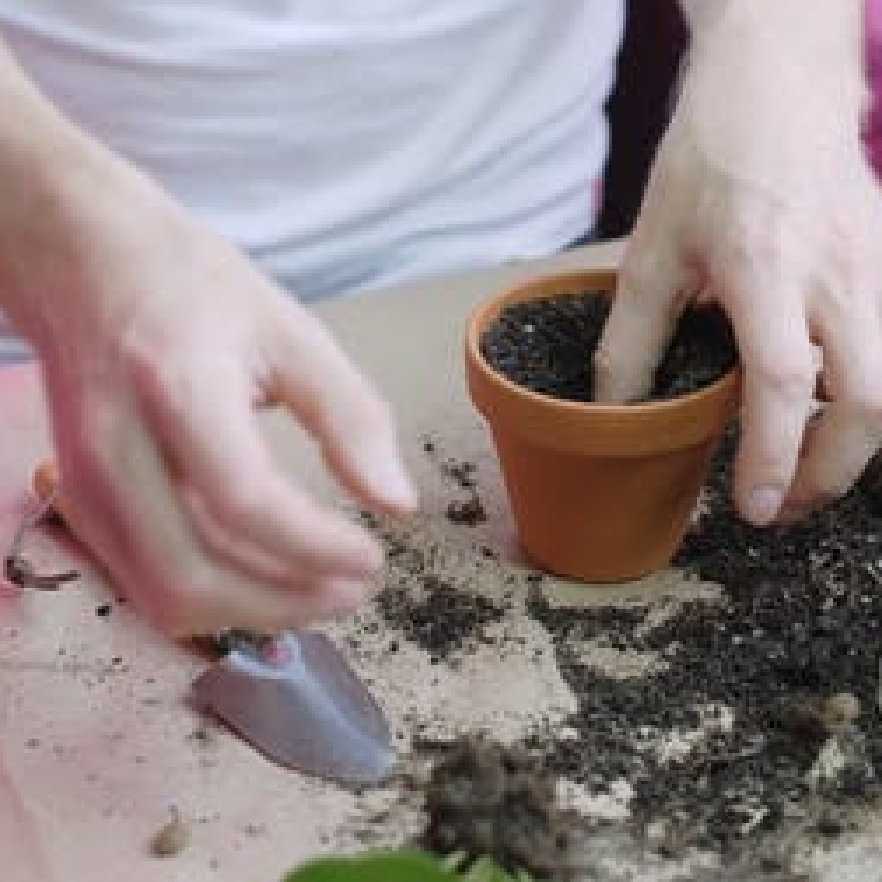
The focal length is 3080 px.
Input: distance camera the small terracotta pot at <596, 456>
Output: roughly 117 centimetres
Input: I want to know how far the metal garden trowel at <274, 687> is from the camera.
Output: roughly 116 centimetres
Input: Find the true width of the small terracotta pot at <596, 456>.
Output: roughly 10 centimetres
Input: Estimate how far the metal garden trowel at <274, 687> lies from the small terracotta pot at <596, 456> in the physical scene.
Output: roughly 15 centimetres
